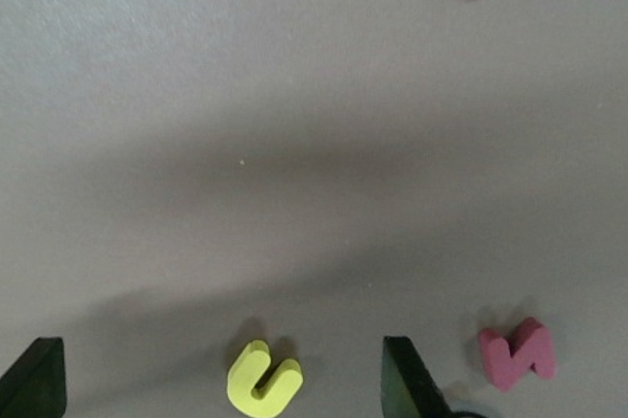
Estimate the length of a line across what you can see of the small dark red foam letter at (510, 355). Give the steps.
Real span ≈ 2.8 cm
Edges: (483, 363), (552, 344)
Apparent span = √((552 - 483)² + (363 - 344)²) = 72 px
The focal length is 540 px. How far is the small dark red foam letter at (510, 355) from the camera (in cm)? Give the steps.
Depth = focal length × real span / apparent span = 540 × 2.8 / 72 = 21.0 cm
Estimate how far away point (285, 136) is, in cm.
19.1
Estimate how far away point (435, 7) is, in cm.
18.8
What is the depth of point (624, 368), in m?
0.214
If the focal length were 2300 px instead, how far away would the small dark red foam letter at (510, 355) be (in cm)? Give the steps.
Depth = focal length × real span / apparent span = 2300 × 2.8 / 72 = 89.4 cm
